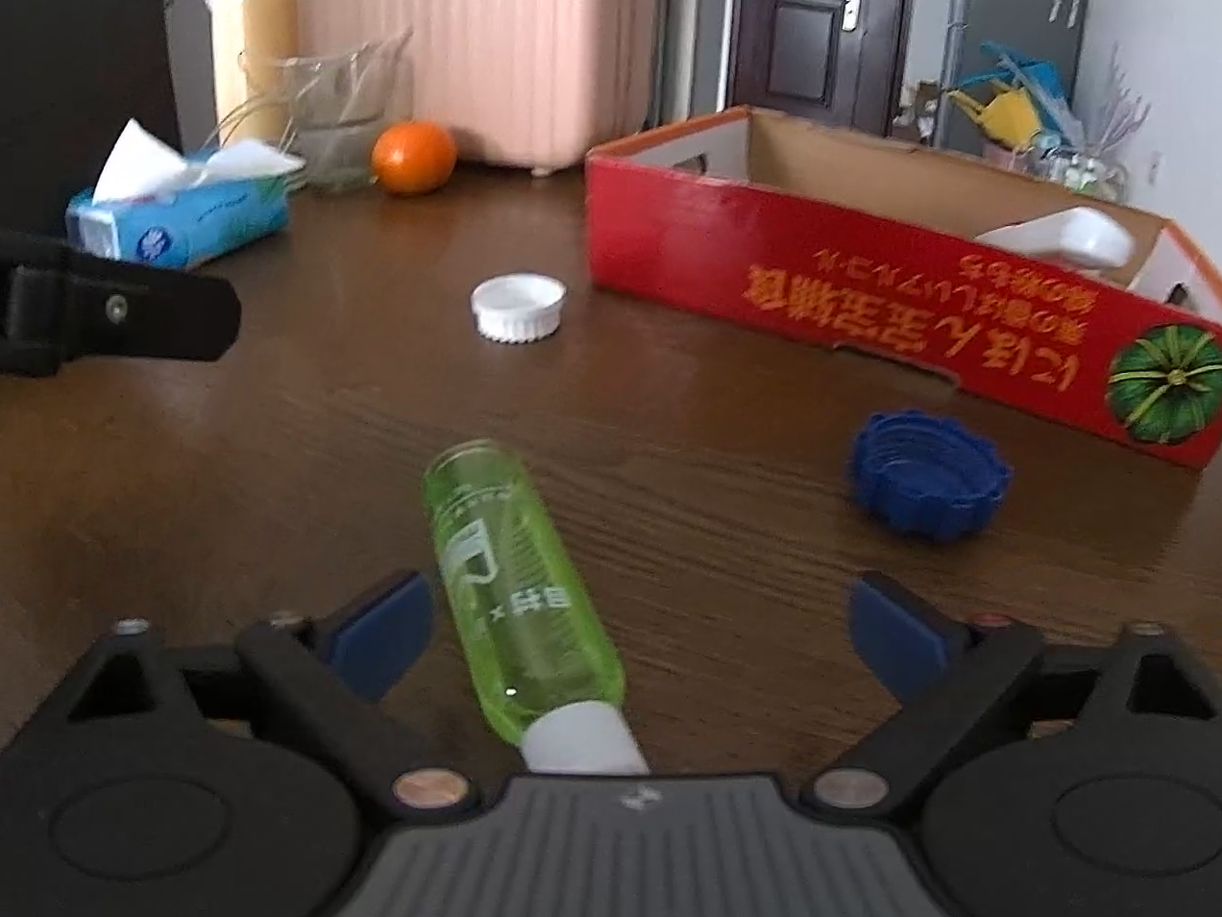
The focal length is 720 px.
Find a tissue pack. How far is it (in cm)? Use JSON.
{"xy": [177, 210], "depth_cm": 34.7}
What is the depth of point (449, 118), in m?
0.53
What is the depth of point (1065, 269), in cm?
24.6
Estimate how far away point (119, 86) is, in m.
0.37
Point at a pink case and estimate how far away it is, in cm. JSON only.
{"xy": [488, 14], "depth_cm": 47.1}
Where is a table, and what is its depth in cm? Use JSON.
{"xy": [256, 484], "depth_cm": 21.8}
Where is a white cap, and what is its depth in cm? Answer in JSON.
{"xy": [516, 308], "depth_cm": 30.8}
